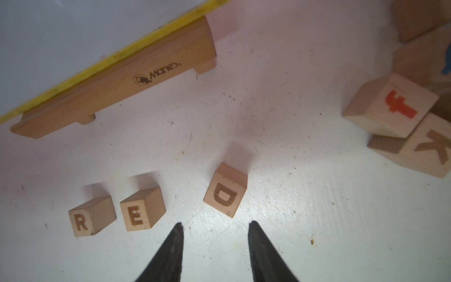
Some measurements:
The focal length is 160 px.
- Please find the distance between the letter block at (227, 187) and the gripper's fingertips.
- About 4.5 cm from the letter block at (227, 187).
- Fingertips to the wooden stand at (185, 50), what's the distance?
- My estimate: 11.5 cm.
